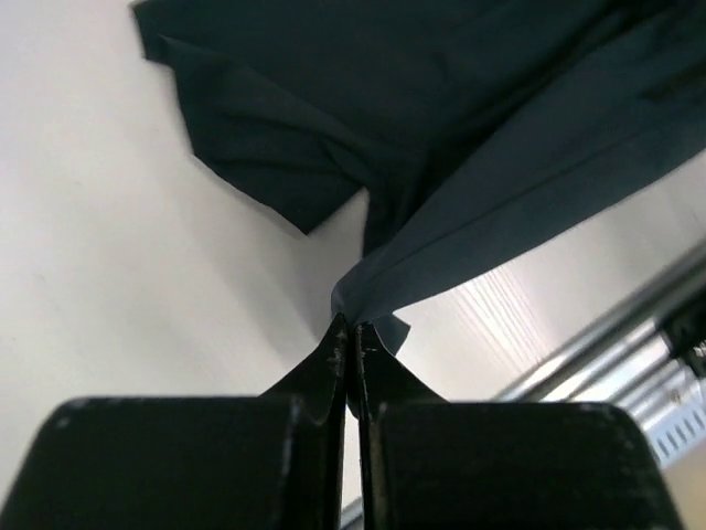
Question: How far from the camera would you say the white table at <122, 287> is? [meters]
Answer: 0.375 meters.

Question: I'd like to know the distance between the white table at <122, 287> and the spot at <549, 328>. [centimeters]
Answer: 39.1 centimeters.

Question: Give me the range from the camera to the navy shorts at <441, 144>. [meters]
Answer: 0.389 meters.

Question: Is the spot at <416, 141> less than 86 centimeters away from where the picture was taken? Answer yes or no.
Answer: Yes.

